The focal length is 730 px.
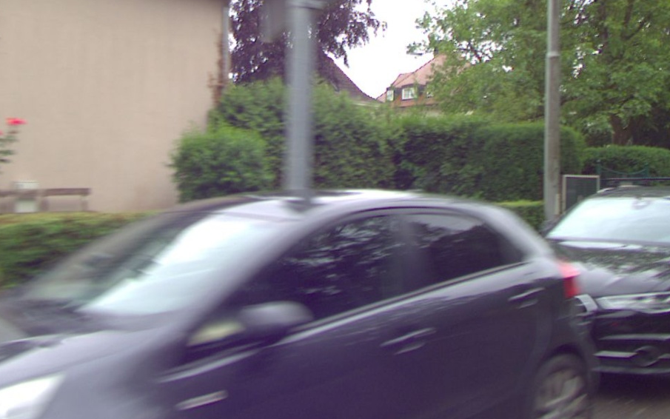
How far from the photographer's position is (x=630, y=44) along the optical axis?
26815 mm

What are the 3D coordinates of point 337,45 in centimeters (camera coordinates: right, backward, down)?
(11, -5490, -1182)

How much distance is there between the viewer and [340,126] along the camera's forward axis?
18851 mm

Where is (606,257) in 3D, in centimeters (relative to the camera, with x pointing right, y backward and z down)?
(205, -595, 34)

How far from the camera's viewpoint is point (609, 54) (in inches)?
1085

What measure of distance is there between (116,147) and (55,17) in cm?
295

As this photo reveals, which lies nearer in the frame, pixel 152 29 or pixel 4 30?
pixel 4 30

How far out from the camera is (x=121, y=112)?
15.8m

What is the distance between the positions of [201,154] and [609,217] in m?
8.69

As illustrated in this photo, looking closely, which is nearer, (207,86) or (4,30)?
(4,30)

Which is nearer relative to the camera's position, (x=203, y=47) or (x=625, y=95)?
(x=203, y=47)

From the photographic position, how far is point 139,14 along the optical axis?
52.4 ft

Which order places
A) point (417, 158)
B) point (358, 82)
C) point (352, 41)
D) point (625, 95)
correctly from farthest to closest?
point (358, 82) → point (352, 41) → point (625, 95) → point (417, 158)

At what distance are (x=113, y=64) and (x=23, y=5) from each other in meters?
2.25

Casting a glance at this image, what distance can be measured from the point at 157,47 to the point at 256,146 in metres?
3.51

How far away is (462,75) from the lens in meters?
39.9

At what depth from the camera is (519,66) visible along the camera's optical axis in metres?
23.9

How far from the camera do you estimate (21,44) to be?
1410 cm

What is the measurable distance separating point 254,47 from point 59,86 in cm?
3642

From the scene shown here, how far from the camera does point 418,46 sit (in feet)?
143

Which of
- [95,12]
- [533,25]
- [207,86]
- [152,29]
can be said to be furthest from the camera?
[533,25]

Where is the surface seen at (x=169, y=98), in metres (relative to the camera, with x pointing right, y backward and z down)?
(-3.86, -16.61, -2.48)

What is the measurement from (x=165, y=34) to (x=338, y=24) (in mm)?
37452
